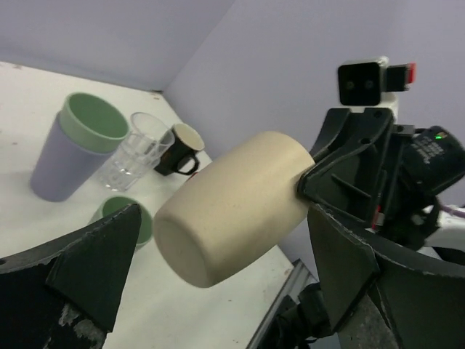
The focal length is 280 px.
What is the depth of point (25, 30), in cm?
56.6
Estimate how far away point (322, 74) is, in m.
0.80
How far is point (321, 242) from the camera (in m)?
0.13
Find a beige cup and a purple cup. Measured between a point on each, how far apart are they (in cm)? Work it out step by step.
Beige cup: at (240, 206), depth ≈ 16.5 cm
Purple cup: at (65, 165), depth ≈ 37.4 cm
Offset across the image ≈ 23.2 cm
Depth offset = 37.4 − 16.5 = 20.9 cm
Total distance = √(offset across the image² + depth offset²) = √(23.2² + 20.9²) = 31.2 cm
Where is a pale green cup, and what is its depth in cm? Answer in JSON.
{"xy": [105, 123], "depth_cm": 42.0}
